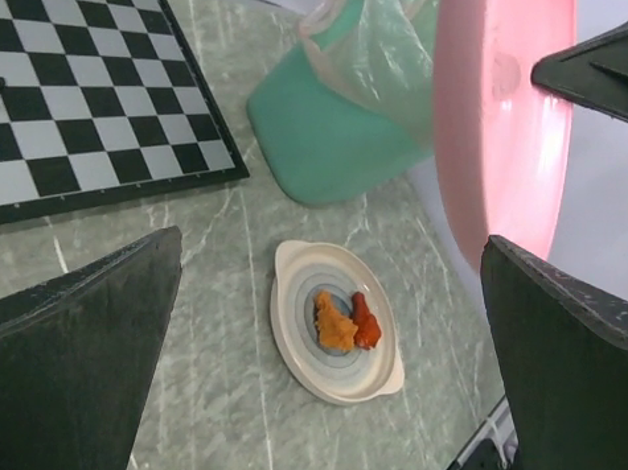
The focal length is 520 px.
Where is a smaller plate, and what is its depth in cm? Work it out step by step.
Pixel: (353, 376)
Opposite edges: (313, 244), (352, 402)
Span in pixels = sqrt((352 - 313)**2 + (402 - 244)**2) = 163 px
True span ~ 18.3 cm
Depth = focal length * true span / span in pixels = 520 * 18.3 / 163 = 58.4 cm
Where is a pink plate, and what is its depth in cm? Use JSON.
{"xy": [476, 165], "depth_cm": 17.6}
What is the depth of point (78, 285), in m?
0.10
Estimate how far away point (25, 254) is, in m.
0.41
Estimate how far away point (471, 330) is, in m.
0.82
